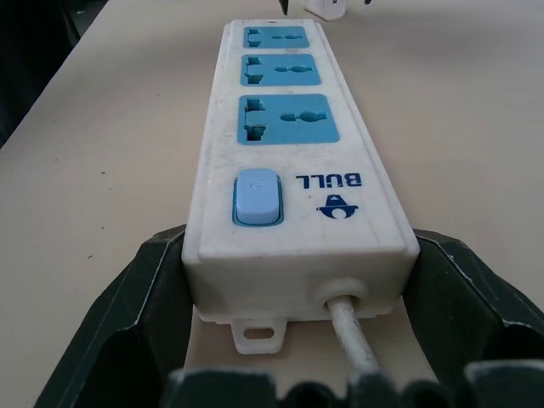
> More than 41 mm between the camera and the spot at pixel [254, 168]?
Yes
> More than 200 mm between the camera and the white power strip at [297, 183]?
No
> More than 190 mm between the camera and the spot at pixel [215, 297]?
No
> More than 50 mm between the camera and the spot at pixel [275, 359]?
Yes
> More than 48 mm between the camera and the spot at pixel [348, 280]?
Yes
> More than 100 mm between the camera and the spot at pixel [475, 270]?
No
